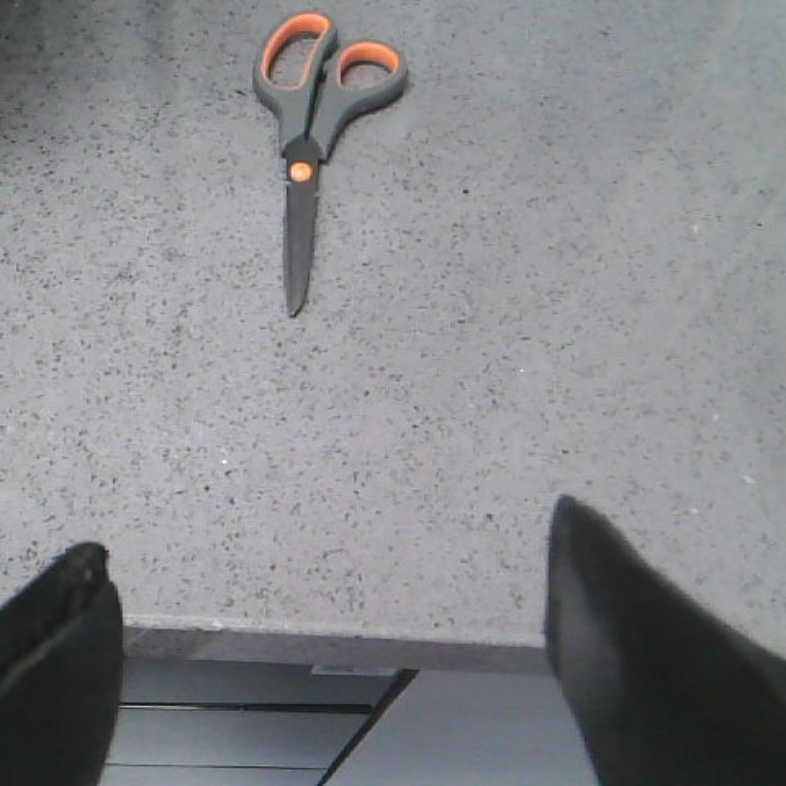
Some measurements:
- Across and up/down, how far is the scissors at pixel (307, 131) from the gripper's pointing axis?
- 0.013 m to the left; 0.043 m up
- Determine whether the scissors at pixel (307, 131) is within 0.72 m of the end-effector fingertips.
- yes
